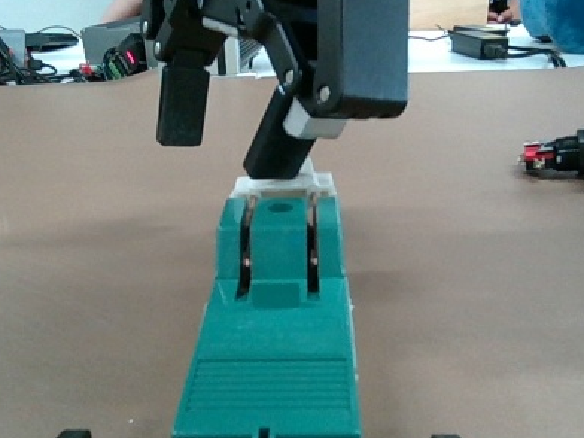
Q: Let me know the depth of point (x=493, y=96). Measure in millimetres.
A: 577 mm
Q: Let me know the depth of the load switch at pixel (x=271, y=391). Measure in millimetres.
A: 135 mm
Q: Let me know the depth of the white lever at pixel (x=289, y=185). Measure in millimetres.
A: 224 mm
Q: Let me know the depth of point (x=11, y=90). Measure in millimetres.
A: 681 mm
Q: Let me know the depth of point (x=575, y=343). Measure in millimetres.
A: 199 mm
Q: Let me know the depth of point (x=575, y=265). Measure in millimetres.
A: 252 mm
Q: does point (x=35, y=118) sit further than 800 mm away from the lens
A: nope
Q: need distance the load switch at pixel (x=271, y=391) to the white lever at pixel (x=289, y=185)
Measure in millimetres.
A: 103 mm
